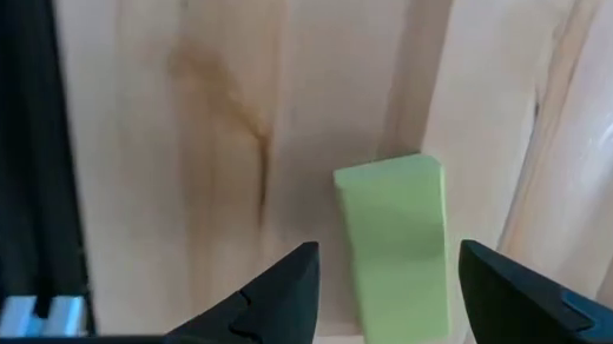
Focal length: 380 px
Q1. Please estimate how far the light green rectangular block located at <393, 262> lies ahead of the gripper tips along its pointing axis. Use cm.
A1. 1.0 cm

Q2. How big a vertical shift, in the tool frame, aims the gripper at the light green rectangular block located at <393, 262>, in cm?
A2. Down 0.8 cm

